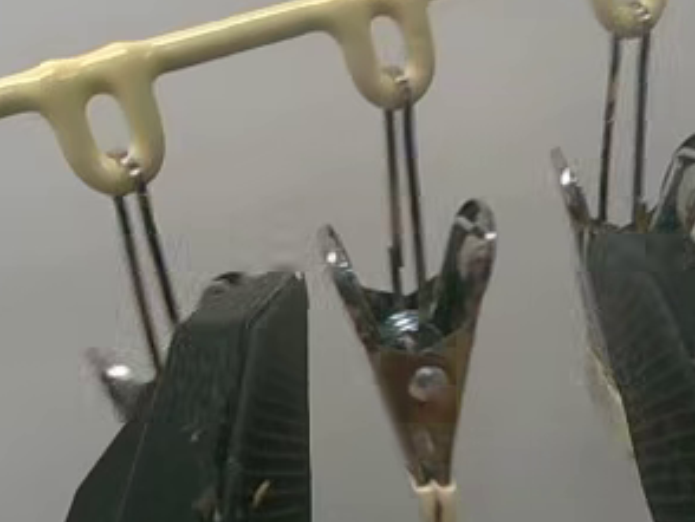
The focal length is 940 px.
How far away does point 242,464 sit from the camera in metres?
0.073

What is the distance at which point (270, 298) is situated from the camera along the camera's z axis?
98 millimetres

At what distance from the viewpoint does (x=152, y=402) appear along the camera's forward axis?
0.257 ft

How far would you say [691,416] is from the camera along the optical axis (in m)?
0.072

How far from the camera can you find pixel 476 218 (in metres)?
0.158

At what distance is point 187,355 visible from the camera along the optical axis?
8.4 centimetres

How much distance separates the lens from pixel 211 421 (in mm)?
75

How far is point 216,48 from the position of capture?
13.5 cm
